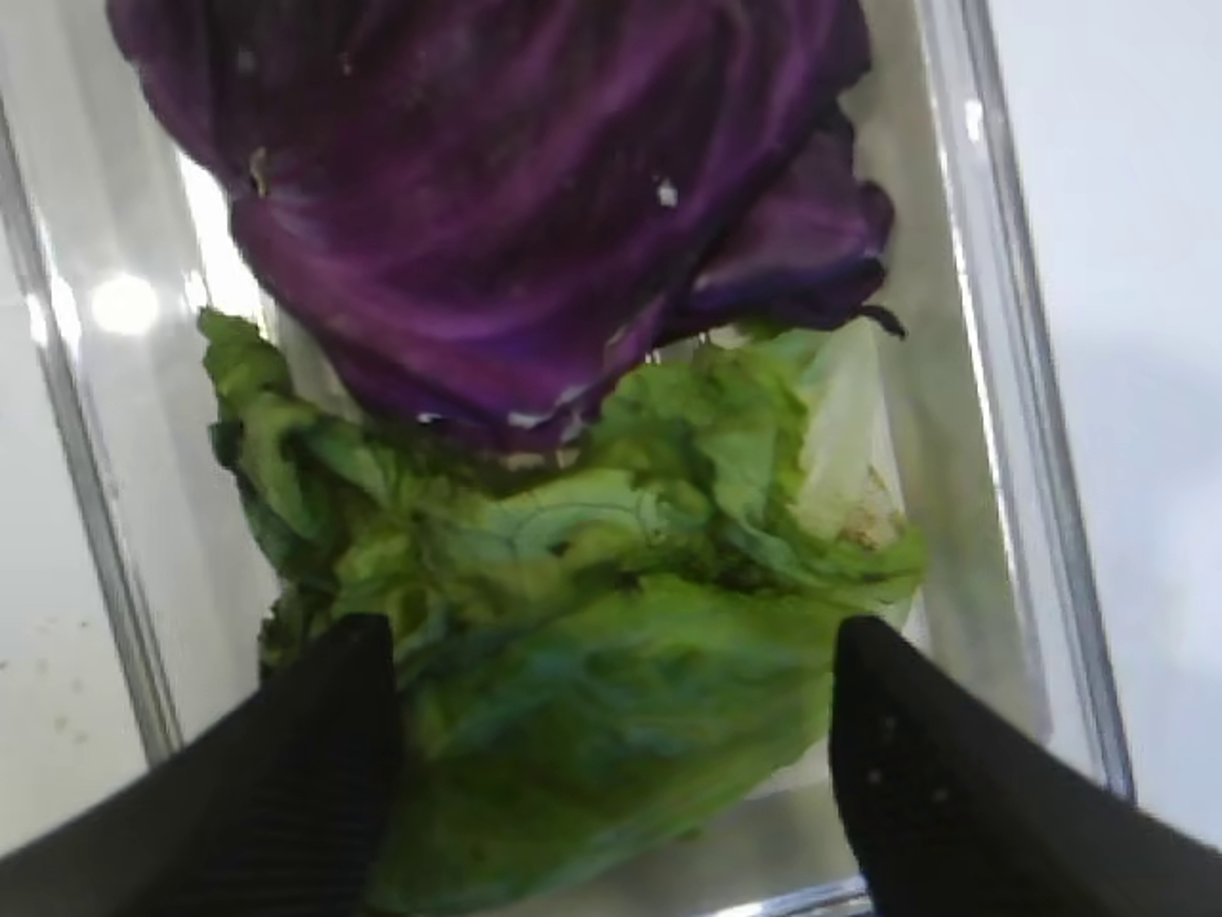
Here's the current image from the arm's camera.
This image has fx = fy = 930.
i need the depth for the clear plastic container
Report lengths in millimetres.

169

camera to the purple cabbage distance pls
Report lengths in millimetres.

133

